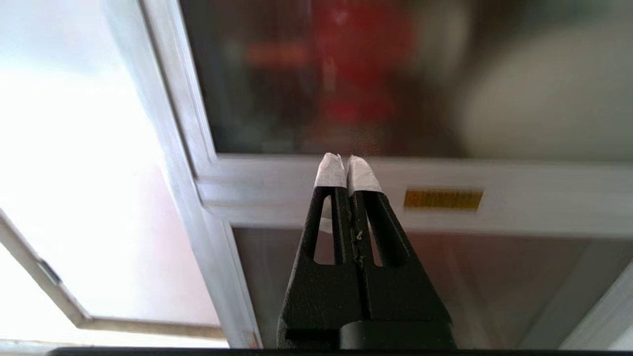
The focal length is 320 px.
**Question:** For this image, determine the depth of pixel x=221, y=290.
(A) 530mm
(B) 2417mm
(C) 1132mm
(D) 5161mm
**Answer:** (A) 530mm

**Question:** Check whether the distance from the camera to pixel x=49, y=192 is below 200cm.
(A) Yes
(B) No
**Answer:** (A) Yes

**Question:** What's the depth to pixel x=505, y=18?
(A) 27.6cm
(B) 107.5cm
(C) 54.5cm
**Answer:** (A) 27.6cm

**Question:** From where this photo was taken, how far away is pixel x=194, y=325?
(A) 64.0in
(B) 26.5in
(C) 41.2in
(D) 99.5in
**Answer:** (C) 41.2in

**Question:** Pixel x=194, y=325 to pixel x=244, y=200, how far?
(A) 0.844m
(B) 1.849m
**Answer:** (A) 0.844m

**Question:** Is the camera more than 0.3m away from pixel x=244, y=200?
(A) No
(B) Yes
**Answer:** (B) Yes

